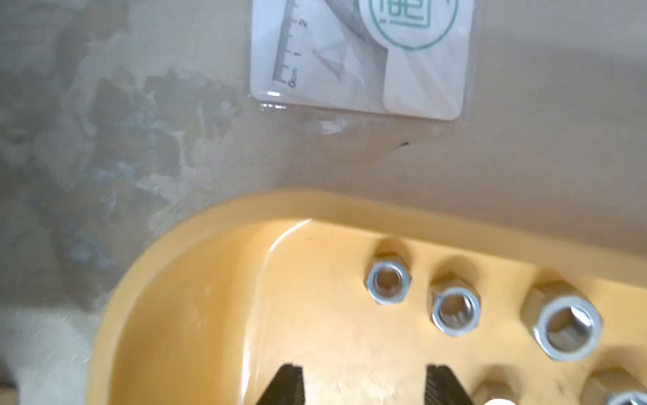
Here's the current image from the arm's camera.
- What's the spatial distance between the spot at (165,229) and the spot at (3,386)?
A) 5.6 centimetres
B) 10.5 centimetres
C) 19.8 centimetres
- B)
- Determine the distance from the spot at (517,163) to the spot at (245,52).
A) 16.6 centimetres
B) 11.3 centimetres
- B)
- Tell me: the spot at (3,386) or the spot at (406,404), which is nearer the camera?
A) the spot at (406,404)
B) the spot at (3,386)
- A)
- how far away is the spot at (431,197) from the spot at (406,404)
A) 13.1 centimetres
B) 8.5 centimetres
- B)
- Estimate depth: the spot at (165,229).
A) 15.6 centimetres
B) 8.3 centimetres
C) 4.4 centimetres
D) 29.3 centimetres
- A)
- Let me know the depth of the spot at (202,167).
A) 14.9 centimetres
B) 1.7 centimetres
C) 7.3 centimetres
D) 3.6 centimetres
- A)
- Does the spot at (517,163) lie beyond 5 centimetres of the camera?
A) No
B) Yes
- B)
